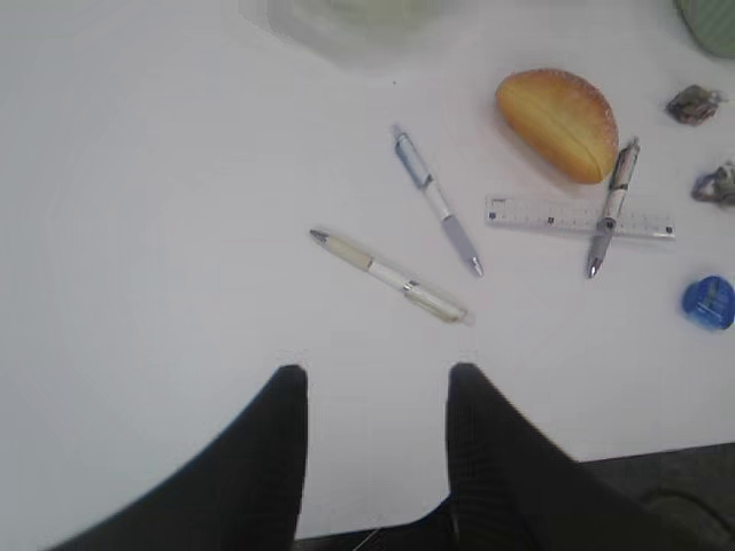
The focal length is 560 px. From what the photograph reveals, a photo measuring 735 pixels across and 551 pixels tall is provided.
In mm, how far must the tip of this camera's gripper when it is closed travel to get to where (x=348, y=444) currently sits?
308

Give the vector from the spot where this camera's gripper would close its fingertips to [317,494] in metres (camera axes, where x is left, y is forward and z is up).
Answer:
(0.037, 0.276, -0.134)

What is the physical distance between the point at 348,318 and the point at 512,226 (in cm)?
16.3

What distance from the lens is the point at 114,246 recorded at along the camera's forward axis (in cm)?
42.9

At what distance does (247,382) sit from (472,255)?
0.662 ft

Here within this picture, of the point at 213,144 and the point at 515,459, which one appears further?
the point at 213,144

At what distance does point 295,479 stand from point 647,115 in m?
0.539

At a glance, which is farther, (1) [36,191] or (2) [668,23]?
(2) [668,23]

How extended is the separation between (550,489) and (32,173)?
468mm

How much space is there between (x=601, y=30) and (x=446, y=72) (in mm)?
170

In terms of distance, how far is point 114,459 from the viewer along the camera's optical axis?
0.385 meters

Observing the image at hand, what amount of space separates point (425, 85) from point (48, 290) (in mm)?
348

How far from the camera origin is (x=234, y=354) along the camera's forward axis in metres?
0.417

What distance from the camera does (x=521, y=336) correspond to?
452 mm

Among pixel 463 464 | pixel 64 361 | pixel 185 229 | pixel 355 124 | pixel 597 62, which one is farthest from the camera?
pixel 597 62

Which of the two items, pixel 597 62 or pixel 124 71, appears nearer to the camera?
pixel 124 71

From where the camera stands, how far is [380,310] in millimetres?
442

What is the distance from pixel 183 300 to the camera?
0.424 metres

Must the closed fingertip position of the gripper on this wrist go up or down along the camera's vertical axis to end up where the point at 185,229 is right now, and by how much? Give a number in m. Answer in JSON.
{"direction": "up", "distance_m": 0.053}

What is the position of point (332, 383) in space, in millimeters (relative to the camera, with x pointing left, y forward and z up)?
(26, 421, -95)

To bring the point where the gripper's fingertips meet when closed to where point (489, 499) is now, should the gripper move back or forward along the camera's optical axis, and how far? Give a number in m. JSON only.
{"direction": "back", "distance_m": 0.033}

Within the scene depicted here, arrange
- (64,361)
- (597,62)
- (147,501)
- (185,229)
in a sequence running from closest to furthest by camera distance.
(147,501), (64,361), (185,229), (597,62)

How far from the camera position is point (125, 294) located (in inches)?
16.51

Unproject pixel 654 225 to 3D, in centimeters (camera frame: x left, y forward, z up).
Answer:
(-25.1, 49.9, 2.7)

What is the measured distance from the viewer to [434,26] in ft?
1.740

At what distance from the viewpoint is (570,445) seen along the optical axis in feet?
1.416

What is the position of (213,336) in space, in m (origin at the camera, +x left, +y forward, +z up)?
(0.114, 0.419, -0.060)
